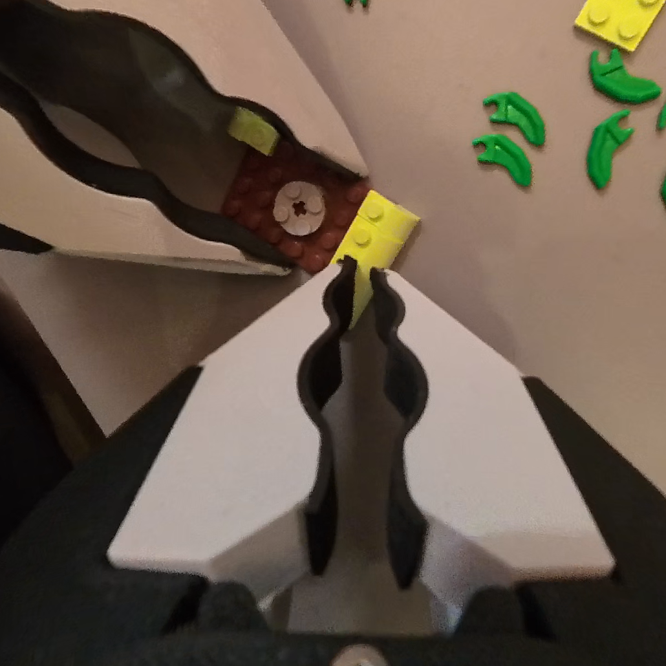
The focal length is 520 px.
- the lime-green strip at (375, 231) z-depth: 15.0cm.
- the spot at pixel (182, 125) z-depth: 16.8cm.
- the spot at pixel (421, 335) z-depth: 10.4cm.
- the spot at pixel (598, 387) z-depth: 14.7cm.
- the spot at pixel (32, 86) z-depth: 18.2cm.
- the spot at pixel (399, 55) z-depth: 14.1cm.
